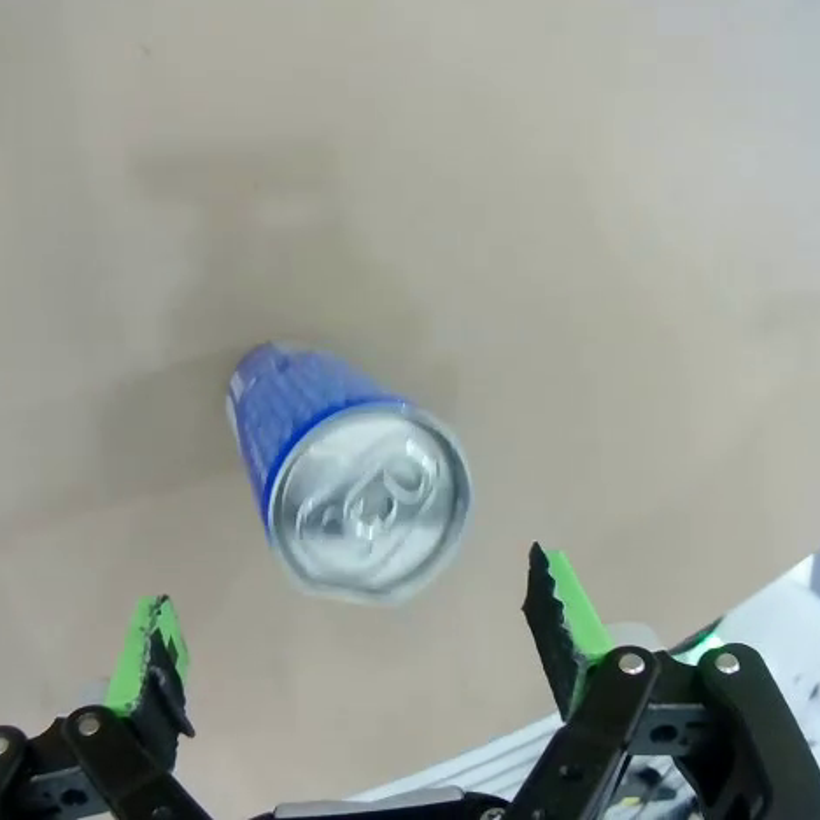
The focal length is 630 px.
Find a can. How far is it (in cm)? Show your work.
Location: (361, 482)
Opposite edges: (256, 496), (449, 433)
Span in the image = √((449 − 256)² + (496 − 433)²) = 203 px
Actual span ≈ 5.1 cm
Distance from the camera = focal length × actual span ÷ span in the image = 630 × 5.1 ÷ 203 = 15.8 cm
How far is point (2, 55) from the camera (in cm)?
21.7
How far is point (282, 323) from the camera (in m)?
0.272
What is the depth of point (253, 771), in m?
0.331
